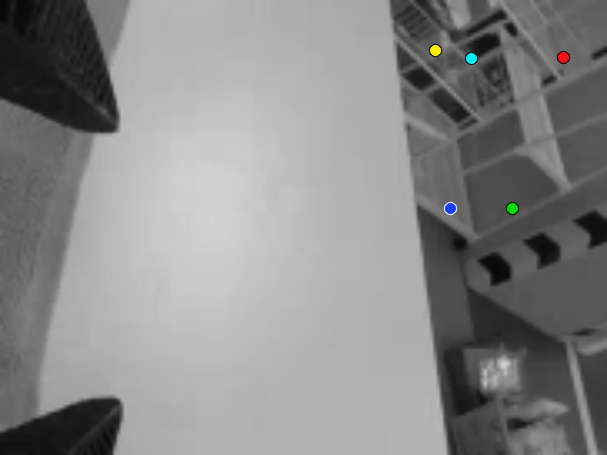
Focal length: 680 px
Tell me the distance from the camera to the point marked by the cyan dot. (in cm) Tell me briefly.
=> About 242 cm.
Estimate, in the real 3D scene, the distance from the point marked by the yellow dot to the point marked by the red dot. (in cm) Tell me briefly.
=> Close to 59 cm.
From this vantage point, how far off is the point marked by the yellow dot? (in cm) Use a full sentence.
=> The camera is 209 cm from the point marked by the yellow dot.
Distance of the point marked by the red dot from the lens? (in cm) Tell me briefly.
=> That's 236 cm.
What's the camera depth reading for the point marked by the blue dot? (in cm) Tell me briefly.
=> It's 236 cm away.
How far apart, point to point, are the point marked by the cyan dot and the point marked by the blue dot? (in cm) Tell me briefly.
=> It comes to 56 cm.
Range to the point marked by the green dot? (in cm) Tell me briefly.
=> Its depth is about 236 cm.
